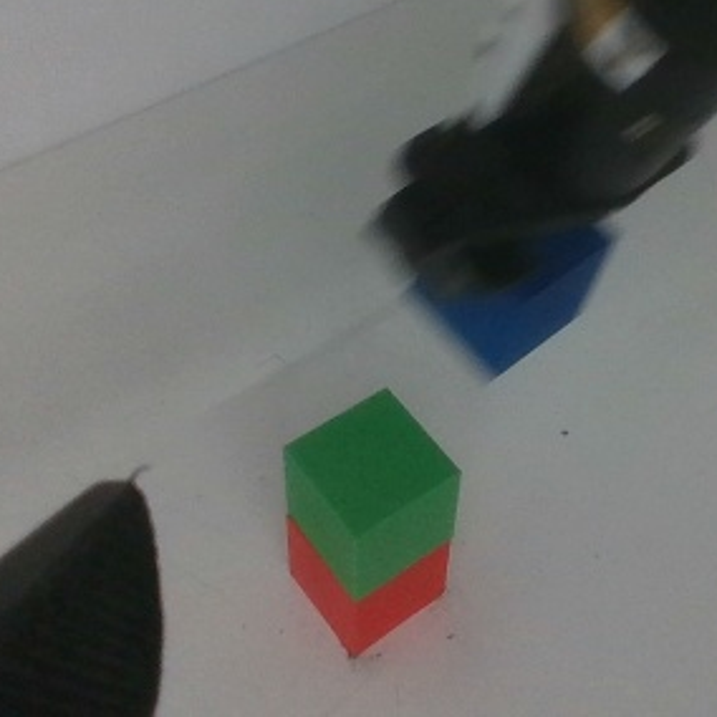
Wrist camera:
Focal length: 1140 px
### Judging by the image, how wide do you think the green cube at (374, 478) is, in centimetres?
6.3

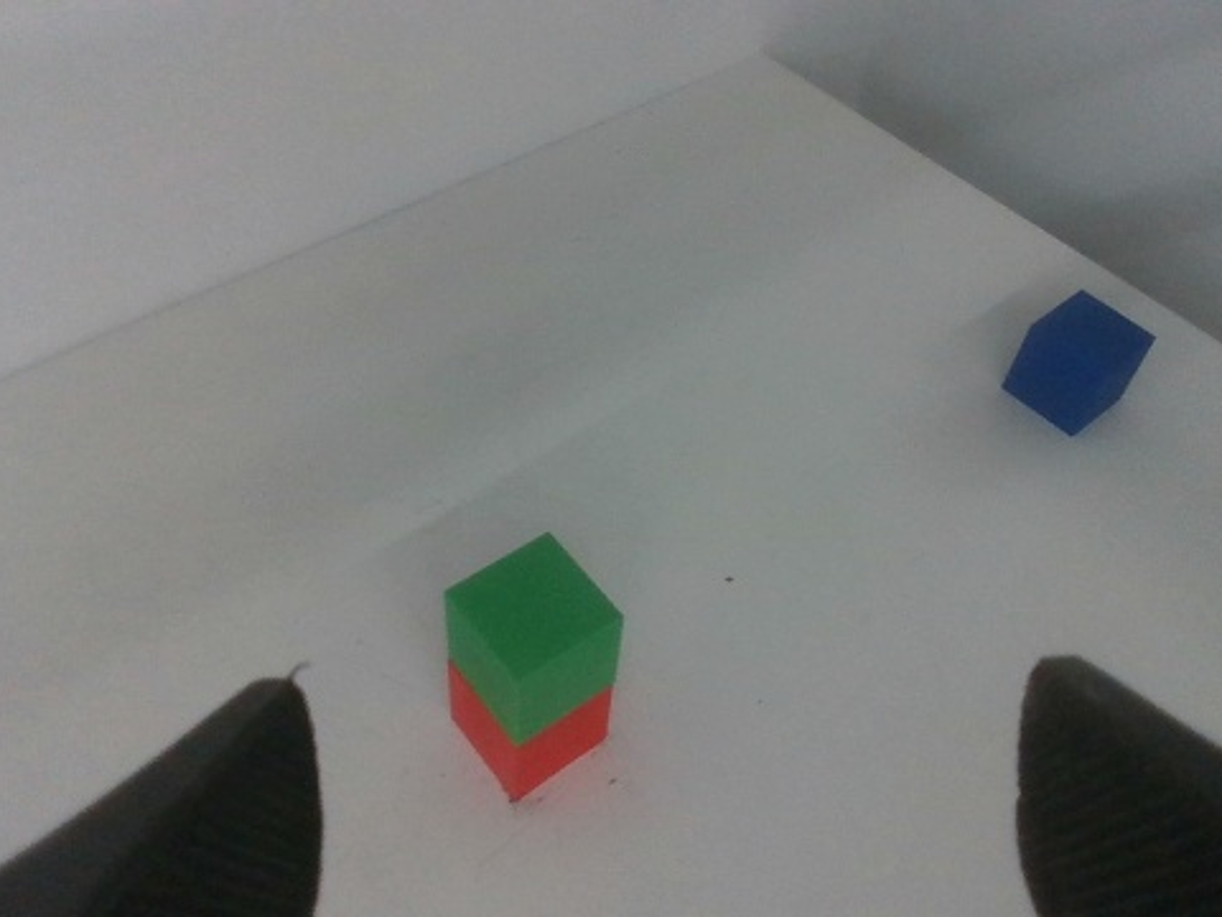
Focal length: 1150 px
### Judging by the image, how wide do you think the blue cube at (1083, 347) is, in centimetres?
6.0

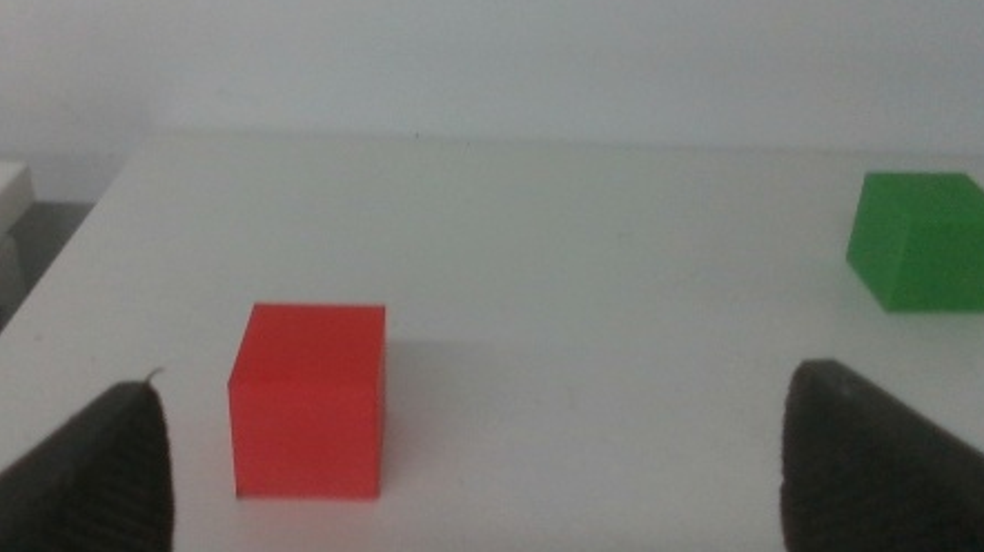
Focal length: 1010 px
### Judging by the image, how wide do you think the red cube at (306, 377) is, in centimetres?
5.1

